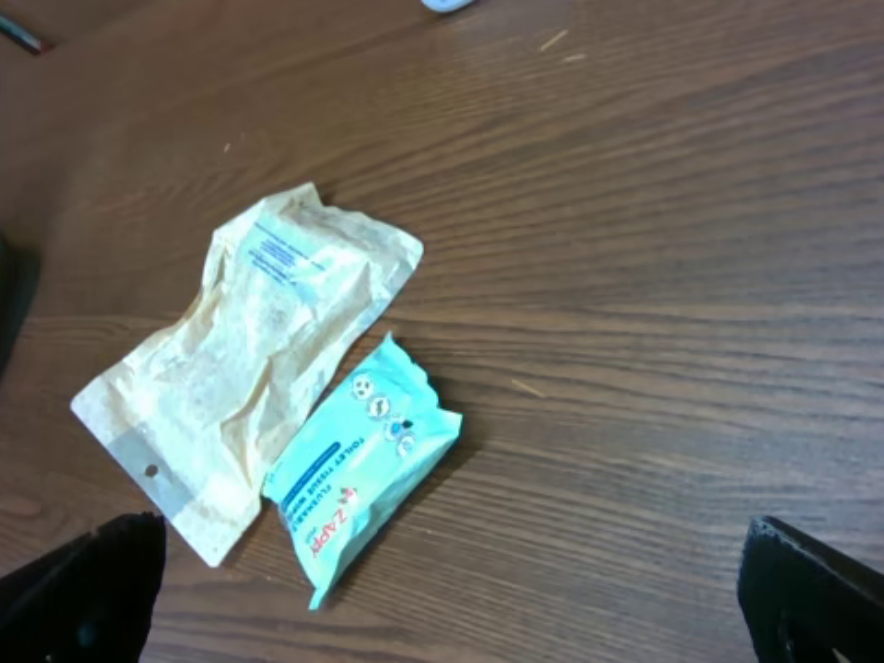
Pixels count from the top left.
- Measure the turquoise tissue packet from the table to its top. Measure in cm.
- I'd say 3.4 cm.
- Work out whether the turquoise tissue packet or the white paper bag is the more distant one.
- The white paper bag is farther.
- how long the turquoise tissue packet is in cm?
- 10.7 cm end to end.
